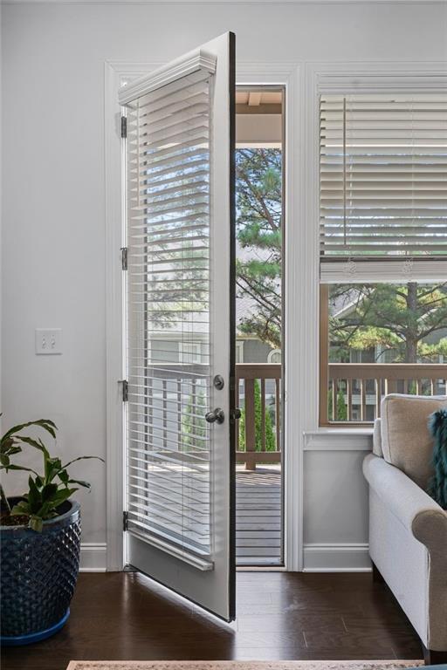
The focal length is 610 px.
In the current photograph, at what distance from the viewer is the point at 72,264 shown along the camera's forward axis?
2994 millimetres

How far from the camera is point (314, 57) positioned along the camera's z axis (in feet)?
9.64

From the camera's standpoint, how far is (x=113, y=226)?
2.97m

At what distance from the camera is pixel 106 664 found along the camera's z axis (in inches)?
87.7

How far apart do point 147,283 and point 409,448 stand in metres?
1.40

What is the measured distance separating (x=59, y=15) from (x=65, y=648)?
2.83 meters

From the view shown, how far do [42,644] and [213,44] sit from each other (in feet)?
8.19

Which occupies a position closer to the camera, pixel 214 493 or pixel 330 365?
pixel 214 493

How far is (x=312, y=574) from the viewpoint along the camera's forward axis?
301 cm

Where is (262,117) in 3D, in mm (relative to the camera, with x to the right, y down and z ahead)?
(299, -1674, 4652)

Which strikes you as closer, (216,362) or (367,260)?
(216,362)

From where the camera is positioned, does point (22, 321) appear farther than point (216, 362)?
Yes

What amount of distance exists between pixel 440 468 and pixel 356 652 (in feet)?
2.59

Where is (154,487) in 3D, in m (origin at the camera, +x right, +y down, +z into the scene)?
(-0.32, 0.72, 2.86)

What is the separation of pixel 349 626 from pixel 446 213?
1.98 meters

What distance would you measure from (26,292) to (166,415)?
3.08 ft

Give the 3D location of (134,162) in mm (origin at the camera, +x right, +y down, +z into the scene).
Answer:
(-430, -828, 2906)

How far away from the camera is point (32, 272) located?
299 cm

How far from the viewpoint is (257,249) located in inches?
195

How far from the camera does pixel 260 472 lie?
4.98m

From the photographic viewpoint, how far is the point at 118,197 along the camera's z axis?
2.96 meters
